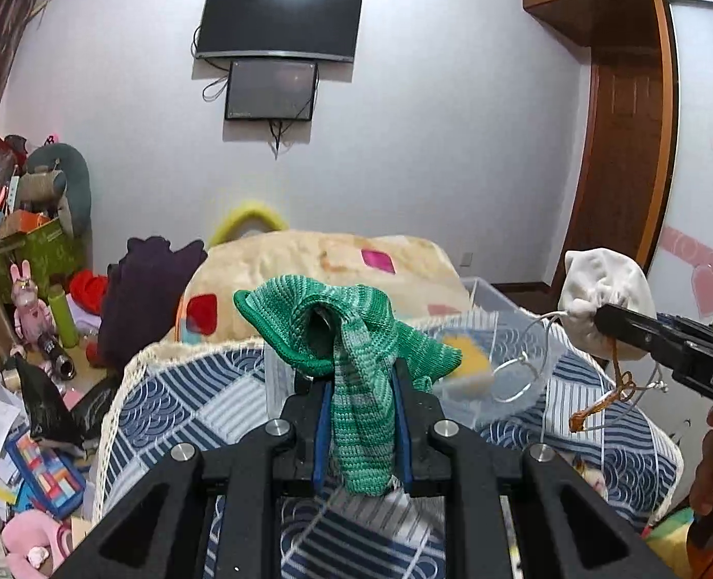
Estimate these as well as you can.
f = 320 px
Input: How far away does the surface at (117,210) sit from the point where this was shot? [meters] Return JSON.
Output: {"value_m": 1.213}
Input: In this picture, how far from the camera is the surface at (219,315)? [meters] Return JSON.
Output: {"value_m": 0.593}
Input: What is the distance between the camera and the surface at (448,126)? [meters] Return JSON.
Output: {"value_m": 1.496}
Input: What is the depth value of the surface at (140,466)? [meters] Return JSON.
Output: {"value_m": 0.183}
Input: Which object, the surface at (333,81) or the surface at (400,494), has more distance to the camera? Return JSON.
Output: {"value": "surface at (333,81)"}
